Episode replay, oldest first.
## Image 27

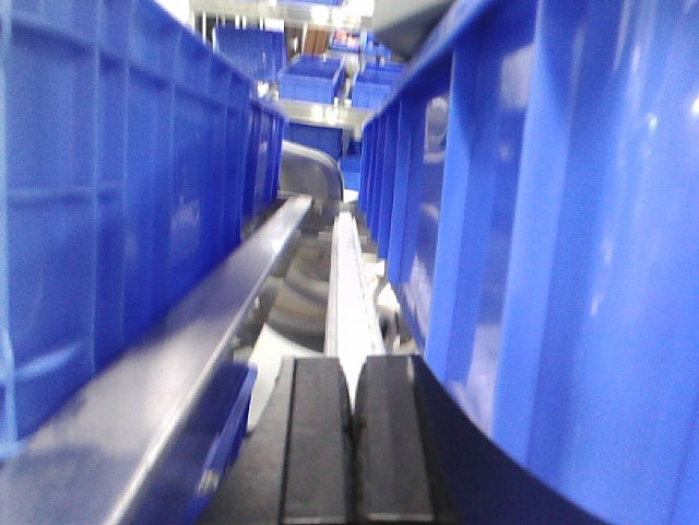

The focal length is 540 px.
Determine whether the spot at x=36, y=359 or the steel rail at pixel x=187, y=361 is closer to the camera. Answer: The spot at x=36, y=359.
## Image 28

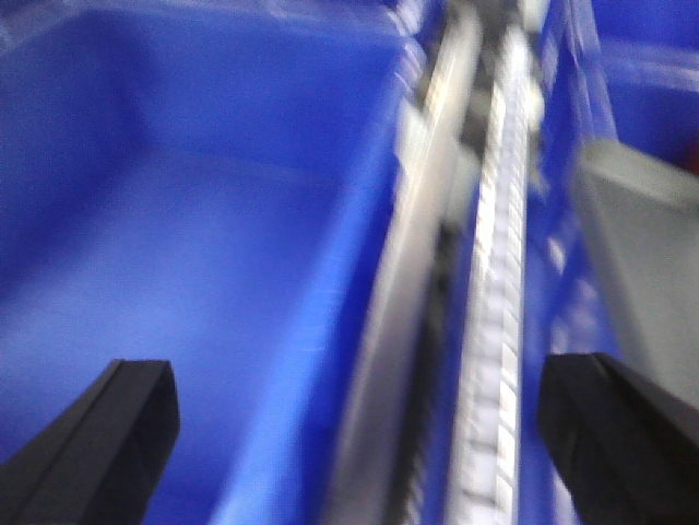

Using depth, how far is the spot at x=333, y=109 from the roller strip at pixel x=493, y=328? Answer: Approximately 9.4 inches.
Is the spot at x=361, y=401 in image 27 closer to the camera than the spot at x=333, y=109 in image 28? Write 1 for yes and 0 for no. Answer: 1
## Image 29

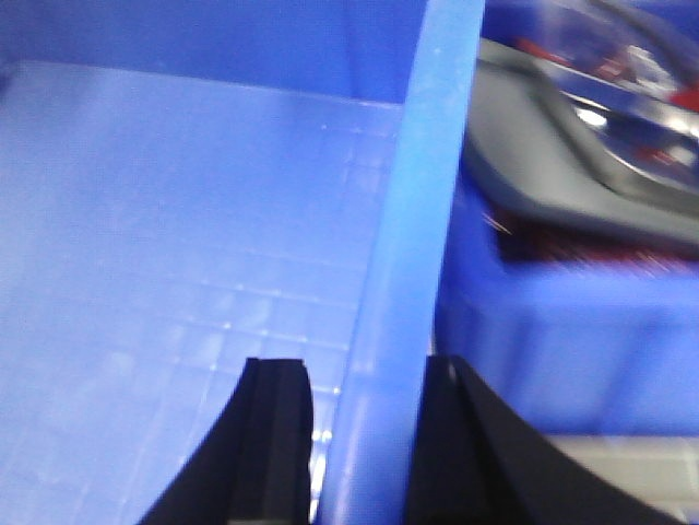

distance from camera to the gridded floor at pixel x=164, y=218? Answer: Approximately 11.9 inches.
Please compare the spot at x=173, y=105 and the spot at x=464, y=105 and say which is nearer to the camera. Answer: The spot at x=464, y=105.
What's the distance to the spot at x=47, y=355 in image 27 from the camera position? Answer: Approximately 8.2 inches.
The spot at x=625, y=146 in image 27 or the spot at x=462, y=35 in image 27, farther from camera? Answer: The spot at x=462, y=35 in image 27.
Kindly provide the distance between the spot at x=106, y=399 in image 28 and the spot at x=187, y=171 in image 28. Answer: Approximately 19.2 inches.
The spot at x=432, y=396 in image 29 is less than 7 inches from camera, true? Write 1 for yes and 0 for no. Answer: 1
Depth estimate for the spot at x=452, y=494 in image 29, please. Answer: Approximately 3.1 inches.
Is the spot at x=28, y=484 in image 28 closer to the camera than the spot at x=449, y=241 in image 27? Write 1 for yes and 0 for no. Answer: 1
